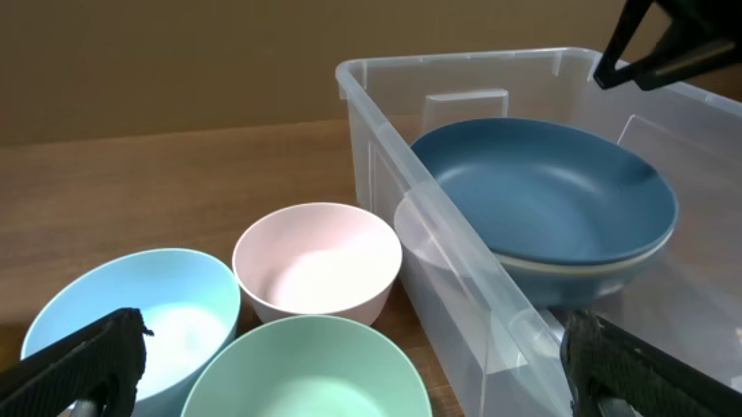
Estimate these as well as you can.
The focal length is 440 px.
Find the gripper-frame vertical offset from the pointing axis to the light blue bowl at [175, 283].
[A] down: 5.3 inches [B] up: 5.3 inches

[A] down: 5.3 inches

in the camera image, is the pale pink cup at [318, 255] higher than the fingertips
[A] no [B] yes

[B] yes

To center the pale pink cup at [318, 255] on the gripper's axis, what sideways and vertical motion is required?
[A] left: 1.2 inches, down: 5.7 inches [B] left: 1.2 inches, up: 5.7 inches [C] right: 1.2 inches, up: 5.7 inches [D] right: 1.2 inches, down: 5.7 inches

[A] left: 1.2 inches, down: 5.7 inches

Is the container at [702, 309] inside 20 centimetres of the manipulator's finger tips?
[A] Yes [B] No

[B] No

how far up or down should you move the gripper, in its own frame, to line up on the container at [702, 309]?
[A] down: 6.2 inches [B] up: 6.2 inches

[A] down: 6.2 inches

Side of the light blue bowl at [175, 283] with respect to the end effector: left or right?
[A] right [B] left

[B] left

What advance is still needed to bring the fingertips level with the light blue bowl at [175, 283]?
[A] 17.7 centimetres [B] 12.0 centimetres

[A] 17.7 centimetres

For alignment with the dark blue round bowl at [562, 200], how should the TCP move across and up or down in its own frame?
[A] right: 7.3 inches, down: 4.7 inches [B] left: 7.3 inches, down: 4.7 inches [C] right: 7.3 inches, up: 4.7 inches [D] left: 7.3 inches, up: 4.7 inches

[A] right: 7.3 inches, down: 4.7 inches

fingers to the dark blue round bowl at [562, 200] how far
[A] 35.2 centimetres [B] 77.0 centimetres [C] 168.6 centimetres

[A] 35.2 centimetres

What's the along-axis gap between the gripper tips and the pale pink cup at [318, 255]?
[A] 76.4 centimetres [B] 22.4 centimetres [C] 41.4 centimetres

[B] 22.4 centimetres

